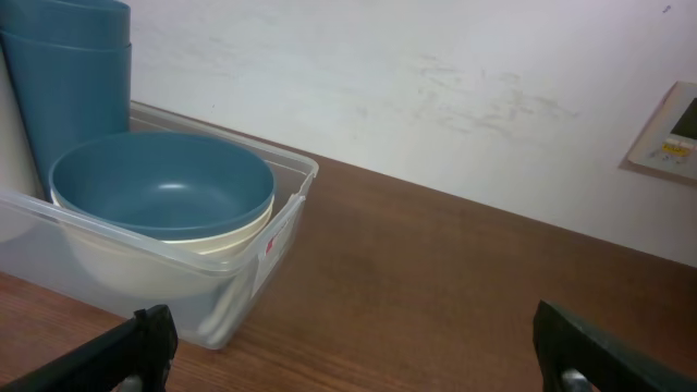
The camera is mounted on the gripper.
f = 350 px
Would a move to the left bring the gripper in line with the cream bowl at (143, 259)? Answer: Yep.
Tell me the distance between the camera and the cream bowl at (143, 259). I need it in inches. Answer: It's 8.8 in away.
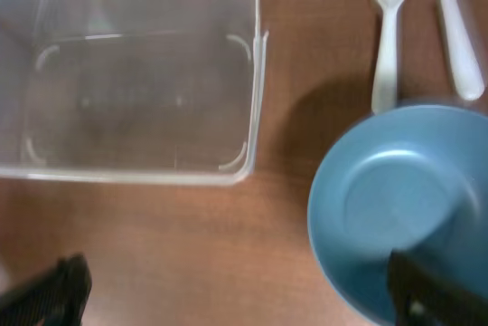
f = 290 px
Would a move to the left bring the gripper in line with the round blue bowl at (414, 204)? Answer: Nope.
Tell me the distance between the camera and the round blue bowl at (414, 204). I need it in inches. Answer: It's 10.4 in away.
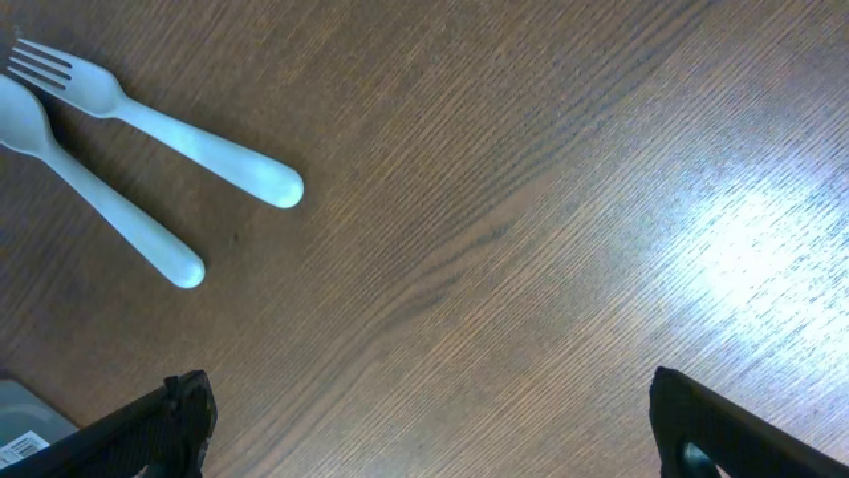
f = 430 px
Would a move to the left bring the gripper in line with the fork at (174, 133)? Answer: Yep.
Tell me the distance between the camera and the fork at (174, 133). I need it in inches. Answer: It's 8.8 in away.
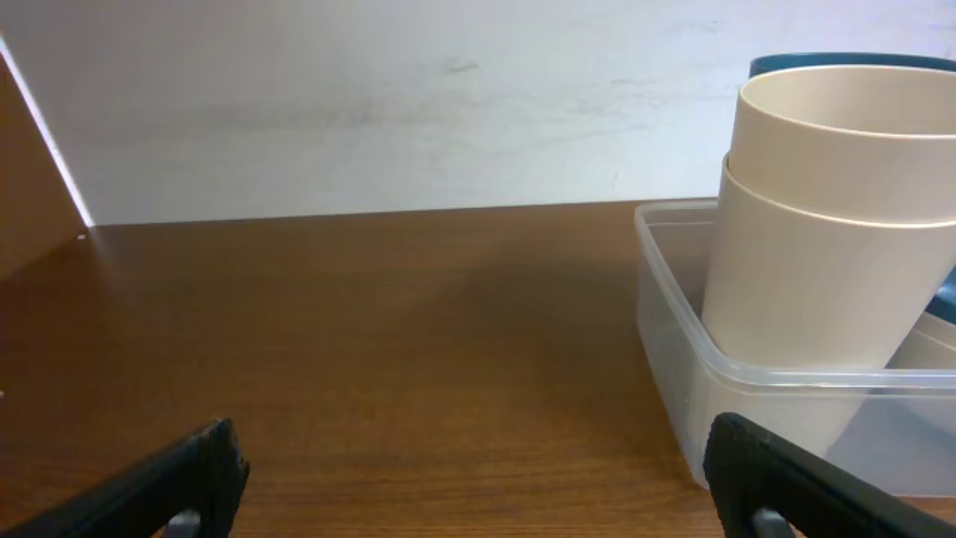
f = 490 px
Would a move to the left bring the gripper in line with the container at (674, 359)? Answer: Nope.
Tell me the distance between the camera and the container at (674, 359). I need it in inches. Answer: It's 10.9 in away.
